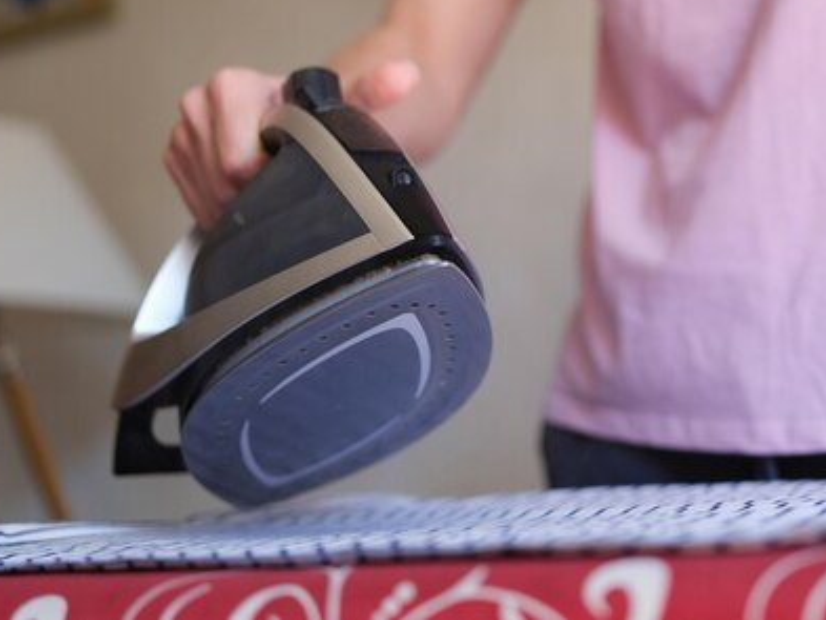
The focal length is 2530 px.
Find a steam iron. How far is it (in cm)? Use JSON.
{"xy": [303, 318], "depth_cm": 125.9}
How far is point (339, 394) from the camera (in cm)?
134.4
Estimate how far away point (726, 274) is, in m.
1.57
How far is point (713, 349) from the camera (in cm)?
156.2
